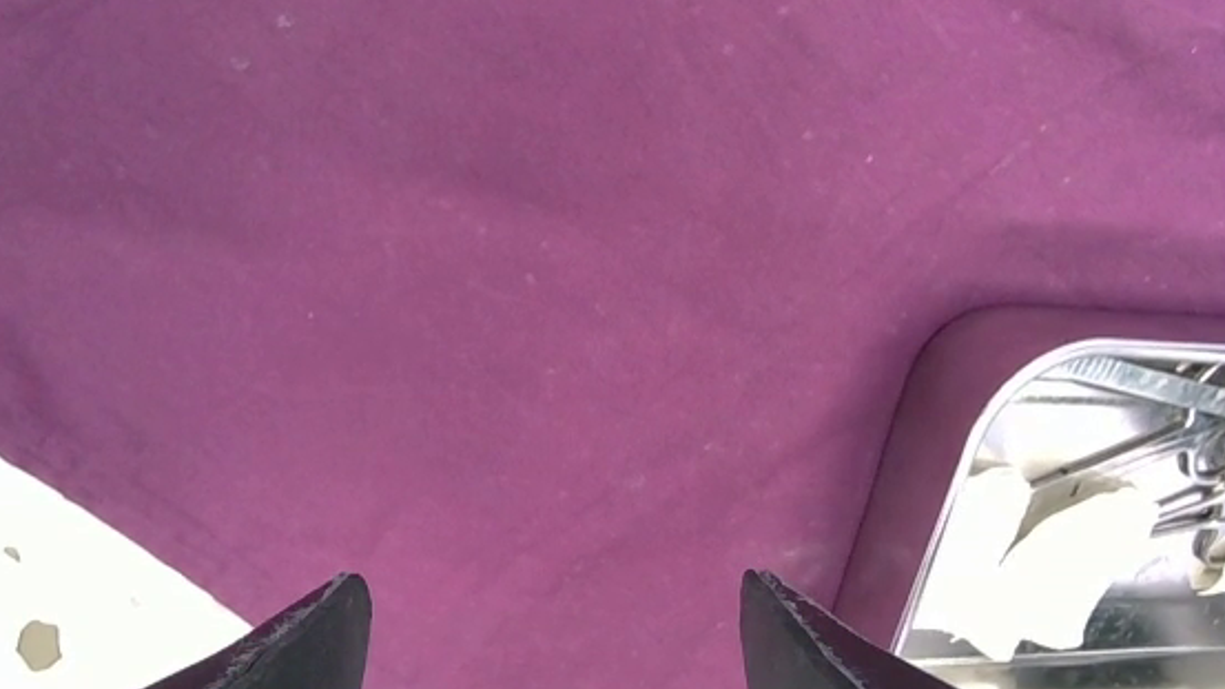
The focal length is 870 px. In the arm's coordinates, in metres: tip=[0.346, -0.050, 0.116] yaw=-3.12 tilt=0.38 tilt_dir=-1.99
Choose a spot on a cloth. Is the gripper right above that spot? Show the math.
Cloth: at (492, 258)
Going straight down, the gripper lands at: (506, 353)
Gap right in the image ≈ -0.002 m
Gap up in the image ≈ 0.027 m
Image right, in the arm's axes = (cos(yaw), sin(yaw)) = (cos(-3.12), sin(-3.12)) = (-1.000, -0.022)
Image up, in the arm's axes = (-sin(yaw), cos(yaw)) = (0.022, -1.000)
Move = gap right × image right + gap up × image up = -0.002 × (-1.000, -0.022) + 0.027 × (0.022, -1.000) = (0.003, -0.027) m
Target = tip + move = (0.346, -0.050) + (0.003, -0.027) = (0.349, -0.077) m
Length of the move = √(0.003² + (-0.027)²) = 0.027 m
Lined up (within 0.02 m)? 0.027 ≥ 0.02, so no
